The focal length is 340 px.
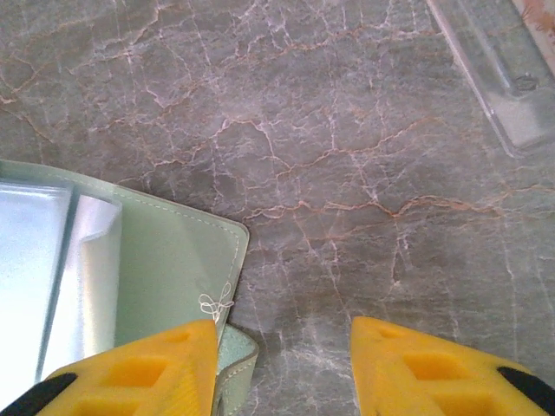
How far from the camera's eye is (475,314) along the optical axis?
10.8 centimetres

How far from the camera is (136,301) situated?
148mm

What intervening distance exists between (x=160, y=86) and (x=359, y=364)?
0.425 ft

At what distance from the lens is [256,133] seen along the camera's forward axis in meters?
0.130

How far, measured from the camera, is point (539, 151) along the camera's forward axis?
100 millimetres

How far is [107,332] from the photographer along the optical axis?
0.141m

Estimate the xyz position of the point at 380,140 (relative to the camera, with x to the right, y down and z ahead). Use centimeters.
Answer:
(3.4, -2.2, 11.5)

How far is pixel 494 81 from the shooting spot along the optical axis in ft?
0.338

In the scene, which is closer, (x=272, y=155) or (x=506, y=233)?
(x=506, y=233)

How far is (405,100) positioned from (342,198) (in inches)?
1.51

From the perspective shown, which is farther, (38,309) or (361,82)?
(38,309)

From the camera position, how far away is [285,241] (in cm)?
12.8

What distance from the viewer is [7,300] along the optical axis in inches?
6.48

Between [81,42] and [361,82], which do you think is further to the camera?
[81,42]

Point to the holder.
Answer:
[165,256]

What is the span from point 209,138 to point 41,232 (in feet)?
0.319

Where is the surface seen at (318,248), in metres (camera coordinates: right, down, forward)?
(0.014, 0.016, 0.124)

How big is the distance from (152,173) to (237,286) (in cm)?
6.1
